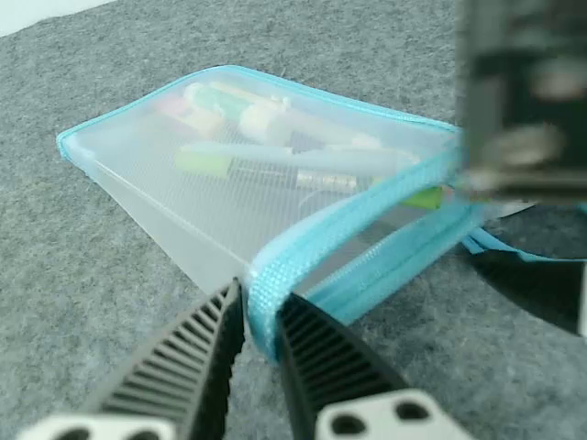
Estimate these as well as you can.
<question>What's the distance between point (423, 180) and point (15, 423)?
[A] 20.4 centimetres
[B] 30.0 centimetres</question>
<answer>A</answer>
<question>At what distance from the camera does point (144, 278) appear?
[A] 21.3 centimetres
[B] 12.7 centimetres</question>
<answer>A</answer>
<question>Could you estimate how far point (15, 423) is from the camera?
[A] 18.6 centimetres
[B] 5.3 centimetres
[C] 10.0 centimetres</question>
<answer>A</answer>
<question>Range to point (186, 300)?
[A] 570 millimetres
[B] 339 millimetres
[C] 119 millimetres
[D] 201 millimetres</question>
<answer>D</answer>
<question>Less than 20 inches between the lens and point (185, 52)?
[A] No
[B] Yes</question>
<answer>B</answer>
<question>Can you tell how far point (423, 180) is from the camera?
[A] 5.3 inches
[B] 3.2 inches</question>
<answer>A</answer>
